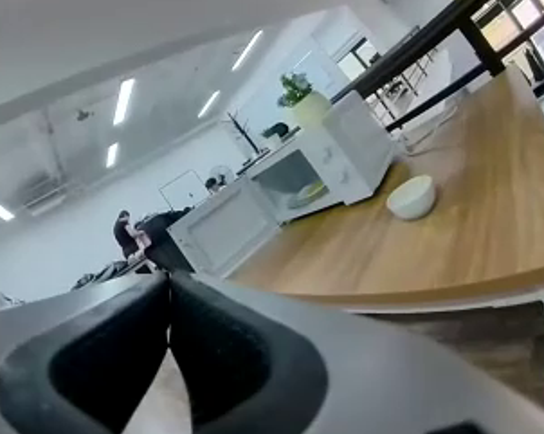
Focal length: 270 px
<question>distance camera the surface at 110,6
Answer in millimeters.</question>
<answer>1395</answer>
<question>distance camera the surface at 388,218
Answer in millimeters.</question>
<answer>622</answer>
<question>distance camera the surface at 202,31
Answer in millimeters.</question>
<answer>1889</answer>
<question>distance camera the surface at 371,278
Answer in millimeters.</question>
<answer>490</answer>
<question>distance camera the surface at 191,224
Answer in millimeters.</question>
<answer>912</answer>
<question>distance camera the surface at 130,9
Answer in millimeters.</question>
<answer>1497</answer>
